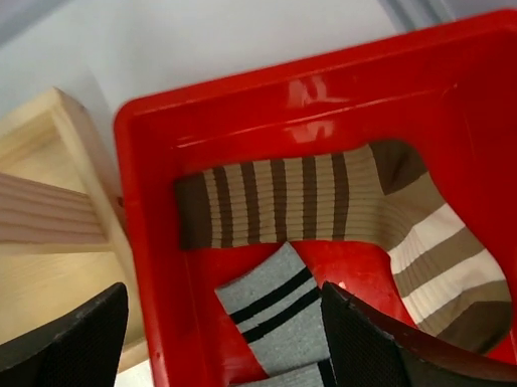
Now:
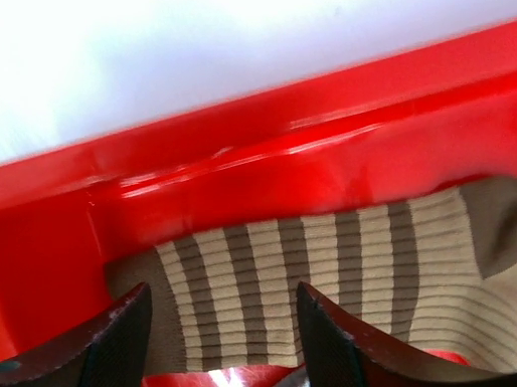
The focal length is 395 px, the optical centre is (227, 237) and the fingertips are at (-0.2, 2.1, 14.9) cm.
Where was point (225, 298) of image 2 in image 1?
[238, 202]
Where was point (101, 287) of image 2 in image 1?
[171, 192]
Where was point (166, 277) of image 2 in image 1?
[206, 188]
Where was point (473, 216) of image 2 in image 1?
[377, 158]
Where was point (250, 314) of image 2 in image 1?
[251, 212]
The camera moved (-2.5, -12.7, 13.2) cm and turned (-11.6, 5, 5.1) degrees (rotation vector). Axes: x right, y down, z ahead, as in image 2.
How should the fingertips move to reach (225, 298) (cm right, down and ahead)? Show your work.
In image 1: (238, 202)
Lens distortion: small
Without the rotation = (238, 202) rotated by (11.6, -5, -5.1) degrees = (196, 119)
Disparity in y = 119 - 298 = -179 px
Pixels from centre = 119 - 237 = -118 px
Depth = (focal length * move down - pixels from centre * move ahead) / disparity = (395 * (-12.7) - (-118) * 13.2) / (-179) = (-5016.5 - (-1557.6)) / (-179) = -3458.9 / (-179) = 19.3 cm
Right of the camera = (x - centre x) * depth / focal length = (225 - 227) * 19.3 / 395 = -0.1 cm
Down from the camera = (y - centre y) * depth / focal length = (298 - 237) * 19.3 / 395 = 3.0 cm
From the fingertips = (right, down, depth) - fingertips = (-0.1, 3.0, 19.3) - (-0.2, 2.1, 14.9) = (0.1, 0.9, 4.4) cm
If I closed now, would that point be between the fingertips? no
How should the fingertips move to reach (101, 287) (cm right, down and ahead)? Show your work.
In image 1: (171, 192)
Lens distortion: small
Without the rotation = (171, 192) rotated by (11.6, -5, -5.1) degrees = (124, 114)
Disparity in y = 114 - 287 = -173 px
Pixels from centre = 114 - 237 = -123 px
Depth = (focal length * move down - pixels from centre * move ahead) / disparity = (395 * (-12.7) - (-123) * 13.2) / (-173) = (-5016.5 - (-1623.6)) / (-173) = -3392.9 / (-173) = 19.6 cm
Right of the camera = (x - centre x) * depth / focal length = (101 - 227) * 19.6 / 395 = -6.3 cm
Down from the camera = (y - centre y) * depth / focal length = (287 - 237) * 19.6 / 395 = 2.5 cm
From the fingertips = (right, down, depth) - fingertips = (-6.3, 2.5, 19.6) - (-0.2, 2.1, 14.9) = (-6.1, 0.4, 4.7) cm
If I closed now, would that point be between the fingertips? no
